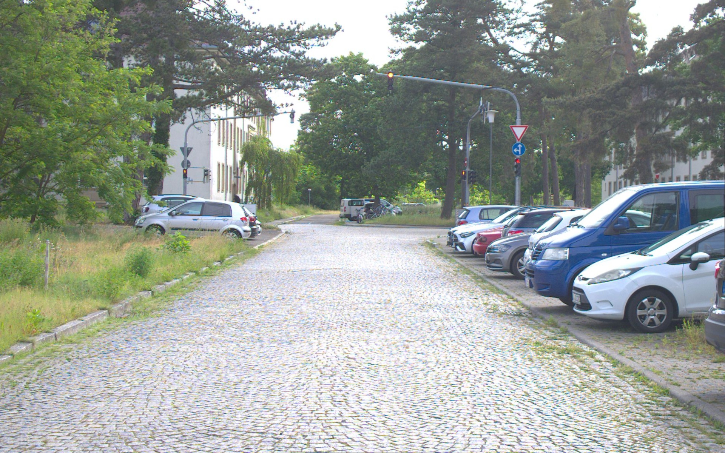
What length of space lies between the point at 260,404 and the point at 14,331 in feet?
16.8

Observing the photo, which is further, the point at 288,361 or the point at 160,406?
the point at 288,361

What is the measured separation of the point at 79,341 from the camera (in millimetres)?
14775

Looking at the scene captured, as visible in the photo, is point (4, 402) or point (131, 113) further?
point (131, 113)

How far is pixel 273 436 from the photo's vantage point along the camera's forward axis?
8.50 m

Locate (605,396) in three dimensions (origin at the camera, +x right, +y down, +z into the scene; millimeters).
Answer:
(2111, 1494, 11154)

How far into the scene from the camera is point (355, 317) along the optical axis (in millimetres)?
17686

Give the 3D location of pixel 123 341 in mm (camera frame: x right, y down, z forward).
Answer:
(-2762, 1382, 15118)

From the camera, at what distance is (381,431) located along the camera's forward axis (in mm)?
8703

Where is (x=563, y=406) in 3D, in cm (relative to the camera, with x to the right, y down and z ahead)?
(163, 146, 1033)

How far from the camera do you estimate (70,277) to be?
63.2 ft

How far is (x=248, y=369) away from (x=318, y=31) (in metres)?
52.0

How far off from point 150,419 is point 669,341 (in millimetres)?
8573

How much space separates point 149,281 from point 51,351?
6944 mm

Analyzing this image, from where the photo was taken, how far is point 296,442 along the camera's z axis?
328 inches

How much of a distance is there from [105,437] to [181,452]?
30.6 inches

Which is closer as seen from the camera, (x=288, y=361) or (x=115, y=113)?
(x=288, y=361)

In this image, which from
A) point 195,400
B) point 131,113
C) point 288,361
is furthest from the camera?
point 131,113

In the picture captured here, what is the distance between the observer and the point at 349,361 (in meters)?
12.6

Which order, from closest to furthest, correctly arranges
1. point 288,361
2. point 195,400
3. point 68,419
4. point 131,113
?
point 68,419
point 195,400
point 288,361
point 131,113

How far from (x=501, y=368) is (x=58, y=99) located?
33.6 meters

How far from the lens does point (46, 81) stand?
38388 mm

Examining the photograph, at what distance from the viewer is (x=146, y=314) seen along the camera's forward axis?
18777 mm
